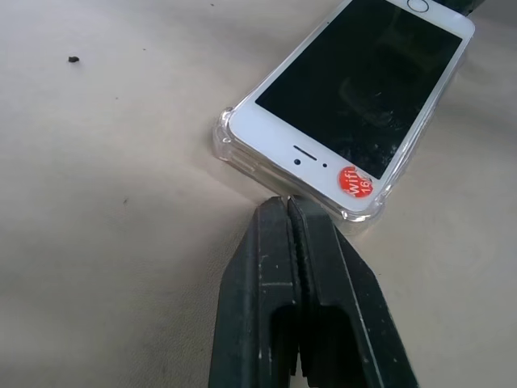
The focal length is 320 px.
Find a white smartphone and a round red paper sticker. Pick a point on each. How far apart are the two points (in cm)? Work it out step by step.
White smartphone: at (356, 88), depth ≈ 12.0 cm
Round red paper sticker: at (355, 183), depth ≈ 10.1 cm
Gap in the image plane ≈ 3.7 cm
Depth gap = 12.0 - 10.1 = 1.9 cm
Straight-line distance = √(gap in the image plane² + depth gap²) = √(3.7² + 1.9²) = 4.2 cm
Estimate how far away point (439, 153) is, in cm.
12.1
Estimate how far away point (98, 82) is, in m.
0.12
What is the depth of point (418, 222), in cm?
10.8
